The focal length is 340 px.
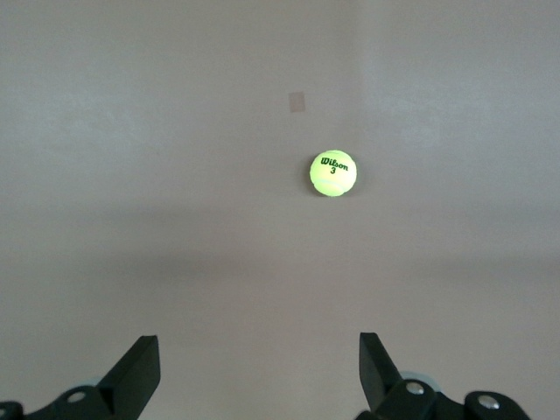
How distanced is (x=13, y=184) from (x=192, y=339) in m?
0.394

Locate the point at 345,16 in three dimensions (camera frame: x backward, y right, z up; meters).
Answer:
(-0.504, 0.094, 0.296)

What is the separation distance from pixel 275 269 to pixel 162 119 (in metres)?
0.302

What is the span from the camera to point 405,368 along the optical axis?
592 mm

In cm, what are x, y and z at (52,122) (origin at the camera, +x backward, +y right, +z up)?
(-53.9, -37.0, 14.6)

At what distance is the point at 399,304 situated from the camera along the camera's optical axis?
1.881ft

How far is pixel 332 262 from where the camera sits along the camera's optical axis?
56.5cm

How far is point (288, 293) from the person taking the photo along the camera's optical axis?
576 mm

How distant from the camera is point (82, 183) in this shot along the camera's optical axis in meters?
0.554

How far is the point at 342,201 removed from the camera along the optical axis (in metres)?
0.549

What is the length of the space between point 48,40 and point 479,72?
66.3 centimetres

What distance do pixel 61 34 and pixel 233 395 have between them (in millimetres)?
660

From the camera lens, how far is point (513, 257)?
555mm

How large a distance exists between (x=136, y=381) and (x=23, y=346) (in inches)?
25.65

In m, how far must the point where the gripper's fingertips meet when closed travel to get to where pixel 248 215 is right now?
0.399

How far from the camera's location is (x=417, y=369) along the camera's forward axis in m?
0.592

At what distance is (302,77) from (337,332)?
1.391ft

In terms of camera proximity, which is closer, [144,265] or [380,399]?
[380,399]

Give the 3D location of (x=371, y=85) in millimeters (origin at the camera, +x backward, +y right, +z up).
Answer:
(-519, 136, 198)

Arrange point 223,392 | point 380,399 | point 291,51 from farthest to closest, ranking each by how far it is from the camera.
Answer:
point 223,392 > point 291,51 > point 380,399

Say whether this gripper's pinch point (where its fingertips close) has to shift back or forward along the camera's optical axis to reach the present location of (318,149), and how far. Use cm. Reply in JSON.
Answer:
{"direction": "forward", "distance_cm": 37.3}

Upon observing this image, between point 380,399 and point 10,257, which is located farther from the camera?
point 10,257

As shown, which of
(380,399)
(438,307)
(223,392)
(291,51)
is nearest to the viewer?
(380,399)

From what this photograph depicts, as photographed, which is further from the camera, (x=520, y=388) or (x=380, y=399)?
(x=520, y=388)

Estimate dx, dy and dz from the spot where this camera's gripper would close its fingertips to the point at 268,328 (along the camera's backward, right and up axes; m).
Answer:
(-0.422, -0.015, -0.137)

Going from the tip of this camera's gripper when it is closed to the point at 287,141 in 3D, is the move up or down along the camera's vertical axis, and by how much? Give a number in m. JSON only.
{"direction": "up", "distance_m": 0.177}

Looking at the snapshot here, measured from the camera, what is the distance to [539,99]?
20.25 inches
